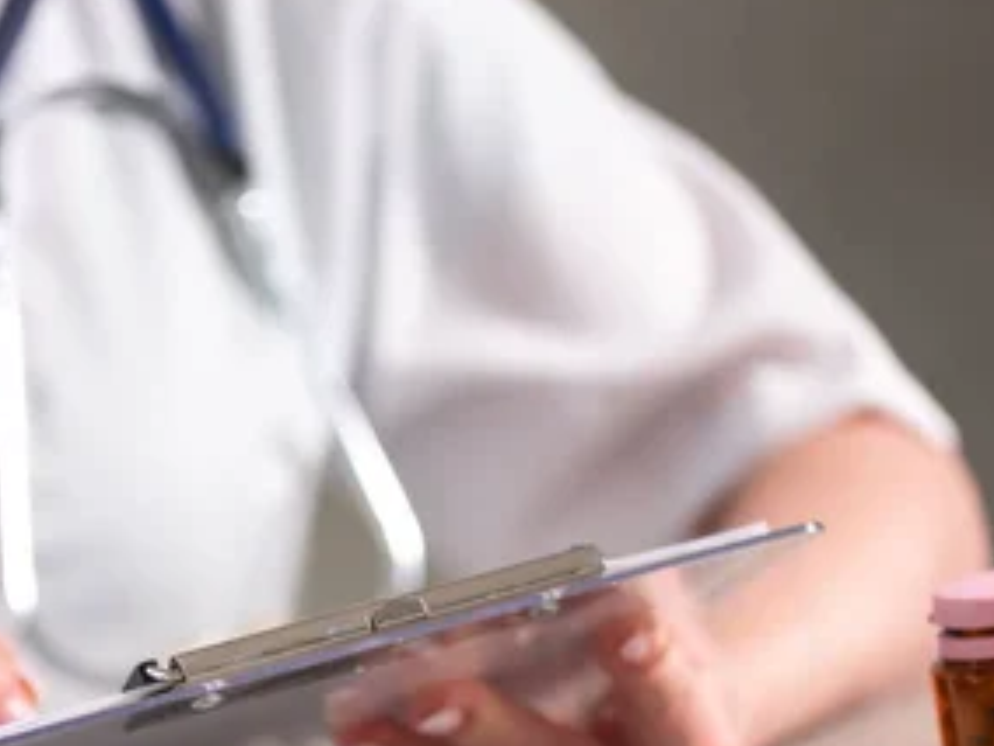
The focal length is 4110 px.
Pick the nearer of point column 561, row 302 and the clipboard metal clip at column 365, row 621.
the clipboard metal clip at column 365, row 621
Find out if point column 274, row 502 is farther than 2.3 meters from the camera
nope
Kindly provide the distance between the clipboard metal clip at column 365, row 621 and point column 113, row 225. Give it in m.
0.51 meters
